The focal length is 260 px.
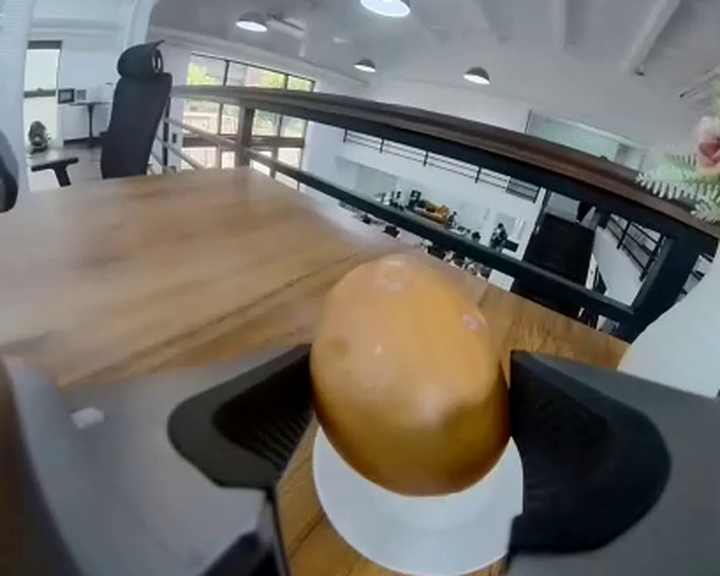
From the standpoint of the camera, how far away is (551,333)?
0.952 feet

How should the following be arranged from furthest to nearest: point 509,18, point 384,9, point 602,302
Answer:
point 509,18, point 384,9, point 602,302

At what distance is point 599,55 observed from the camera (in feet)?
7.96

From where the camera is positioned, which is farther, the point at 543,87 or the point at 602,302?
the point at 543,87

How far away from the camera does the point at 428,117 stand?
16.36 inches

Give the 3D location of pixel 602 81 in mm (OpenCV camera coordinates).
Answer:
(4545, -3677, 2689)

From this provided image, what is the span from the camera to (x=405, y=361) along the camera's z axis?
0.08 meters

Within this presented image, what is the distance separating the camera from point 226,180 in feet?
1.84

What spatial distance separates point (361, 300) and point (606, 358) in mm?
349

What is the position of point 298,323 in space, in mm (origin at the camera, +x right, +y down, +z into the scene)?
(-60, 35, 268)

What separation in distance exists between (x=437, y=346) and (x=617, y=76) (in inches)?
254.69

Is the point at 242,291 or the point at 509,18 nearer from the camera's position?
the point at 242,291

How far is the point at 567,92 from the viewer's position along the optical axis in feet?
10.63

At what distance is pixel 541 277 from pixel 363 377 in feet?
1.55

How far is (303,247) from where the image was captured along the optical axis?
0.39 m

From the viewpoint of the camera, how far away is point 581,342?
0.28 meters

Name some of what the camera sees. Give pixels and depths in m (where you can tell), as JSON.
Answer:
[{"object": "small white plate", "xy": [416, 527]}, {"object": "roll", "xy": [412, 374], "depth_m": 0.074}]

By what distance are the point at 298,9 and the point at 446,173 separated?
15.869 ft
